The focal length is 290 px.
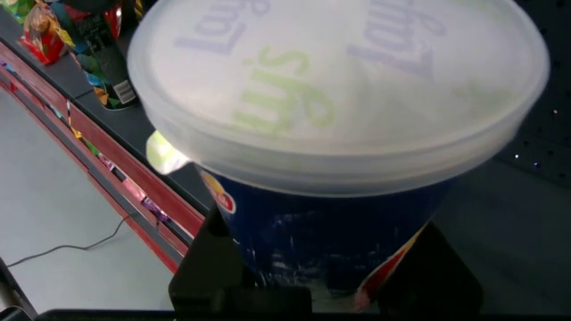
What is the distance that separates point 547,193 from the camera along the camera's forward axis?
0.33 m

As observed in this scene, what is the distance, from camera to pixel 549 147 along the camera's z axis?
0.33 m

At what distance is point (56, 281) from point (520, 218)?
156.6 cm

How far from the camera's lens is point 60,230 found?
1358 mm

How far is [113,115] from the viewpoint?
46.9cm

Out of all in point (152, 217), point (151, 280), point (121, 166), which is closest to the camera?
point (121, 166)

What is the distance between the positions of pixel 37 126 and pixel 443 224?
2.19 m

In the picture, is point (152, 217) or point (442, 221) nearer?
point (442, 221)

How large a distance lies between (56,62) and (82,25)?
0.973 feet

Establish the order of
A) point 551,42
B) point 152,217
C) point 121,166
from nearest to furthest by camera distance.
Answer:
point 551,42, point 121,166, point 152,217

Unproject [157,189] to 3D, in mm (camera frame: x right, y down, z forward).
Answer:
(-162, 38, 382)

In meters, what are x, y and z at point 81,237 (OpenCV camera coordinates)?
(-0.904, 0.349, 1.325)

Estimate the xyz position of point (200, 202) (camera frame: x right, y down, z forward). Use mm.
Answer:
(-97, 50, 346)

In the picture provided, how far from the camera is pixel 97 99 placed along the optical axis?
501 mm

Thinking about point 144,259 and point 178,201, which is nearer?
point 178,201

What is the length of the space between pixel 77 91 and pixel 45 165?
1404 mm

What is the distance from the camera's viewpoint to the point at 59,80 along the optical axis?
55.0 cm

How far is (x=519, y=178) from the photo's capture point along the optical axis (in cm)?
34.7

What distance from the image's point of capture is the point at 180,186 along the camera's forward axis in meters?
0.36

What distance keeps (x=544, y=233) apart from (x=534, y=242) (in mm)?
18

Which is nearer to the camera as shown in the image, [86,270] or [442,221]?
[442,221]

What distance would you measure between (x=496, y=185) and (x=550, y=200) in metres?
0.05

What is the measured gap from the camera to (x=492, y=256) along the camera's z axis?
0.28 meters
